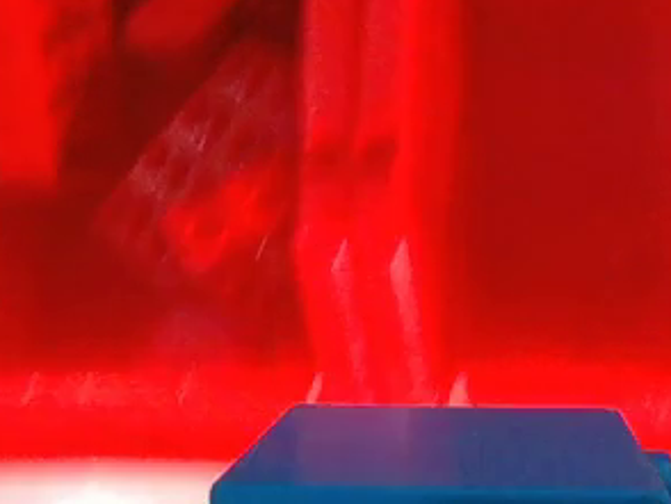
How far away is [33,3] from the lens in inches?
8.93

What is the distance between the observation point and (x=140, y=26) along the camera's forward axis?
237 millimetres

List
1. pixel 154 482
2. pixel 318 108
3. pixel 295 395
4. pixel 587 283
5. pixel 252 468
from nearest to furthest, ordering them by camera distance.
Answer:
pixel 252 468 < pixel 318 108 < pixel 295 395 < pixel 587 283 < pixel 154 482

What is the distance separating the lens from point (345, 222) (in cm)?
15.8

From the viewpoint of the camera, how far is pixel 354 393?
17.9 centimetres

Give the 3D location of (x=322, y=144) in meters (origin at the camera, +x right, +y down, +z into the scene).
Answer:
(-0.002, -0.019, 0.163)

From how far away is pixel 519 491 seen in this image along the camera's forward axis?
71 millimetres

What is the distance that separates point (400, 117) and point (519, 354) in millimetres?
83

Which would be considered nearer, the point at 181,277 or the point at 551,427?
the point at 551,427

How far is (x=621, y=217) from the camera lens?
0.220 meters

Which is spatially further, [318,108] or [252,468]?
[318,108]

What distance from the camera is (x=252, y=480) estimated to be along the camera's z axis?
0.076 metres

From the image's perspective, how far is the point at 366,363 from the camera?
0.174 metres

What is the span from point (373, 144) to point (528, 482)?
96mm

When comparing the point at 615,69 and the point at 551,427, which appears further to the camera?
the point at 615,69

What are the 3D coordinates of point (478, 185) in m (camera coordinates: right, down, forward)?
(0.037, -0.017, 0.231)

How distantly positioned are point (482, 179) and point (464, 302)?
0.112ft

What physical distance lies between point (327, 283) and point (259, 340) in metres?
0.051

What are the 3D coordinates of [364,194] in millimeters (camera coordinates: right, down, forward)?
(5, -10, 158)

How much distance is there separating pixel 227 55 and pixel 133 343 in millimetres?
78

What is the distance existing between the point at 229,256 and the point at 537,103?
3.55 inches

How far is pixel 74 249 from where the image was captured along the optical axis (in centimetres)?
24.6

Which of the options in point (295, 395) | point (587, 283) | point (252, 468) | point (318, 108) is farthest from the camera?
point (587, 283)
